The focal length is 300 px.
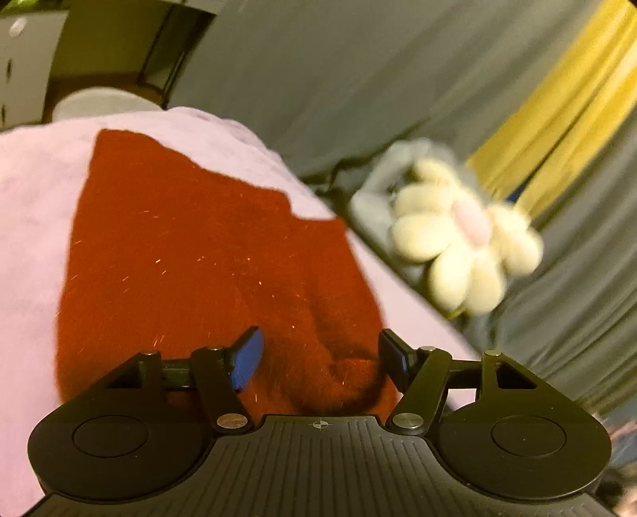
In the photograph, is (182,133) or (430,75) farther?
(430,75)

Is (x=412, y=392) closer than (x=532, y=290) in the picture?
Yes

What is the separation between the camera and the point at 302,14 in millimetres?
901

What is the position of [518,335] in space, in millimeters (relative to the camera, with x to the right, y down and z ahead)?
(890, 322, 1116)

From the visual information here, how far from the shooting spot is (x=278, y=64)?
3.362 feet

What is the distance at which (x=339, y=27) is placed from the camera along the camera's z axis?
0.89 metres

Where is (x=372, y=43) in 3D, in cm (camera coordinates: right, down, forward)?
(19.0, -82.0, 87.8)

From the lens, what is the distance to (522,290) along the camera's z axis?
108.8 cm

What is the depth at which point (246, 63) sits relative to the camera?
106.2 centimetres

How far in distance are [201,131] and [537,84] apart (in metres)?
1.21

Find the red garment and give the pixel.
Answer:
(191, 247)

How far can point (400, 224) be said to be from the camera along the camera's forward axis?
0.82 metres

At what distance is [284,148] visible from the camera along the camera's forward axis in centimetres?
116.5

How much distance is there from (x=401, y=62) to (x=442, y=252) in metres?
0.71

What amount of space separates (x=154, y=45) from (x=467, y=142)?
1.75 metres

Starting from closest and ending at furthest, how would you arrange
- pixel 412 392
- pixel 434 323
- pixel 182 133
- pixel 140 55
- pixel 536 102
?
pixel 412 392 → pixel 182 133 → pixel 434 323 → pixel 536 102 → pixel 140 55

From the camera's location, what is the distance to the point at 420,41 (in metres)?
0.82

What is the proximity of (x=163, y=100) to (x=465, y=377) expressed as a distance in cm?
179.7
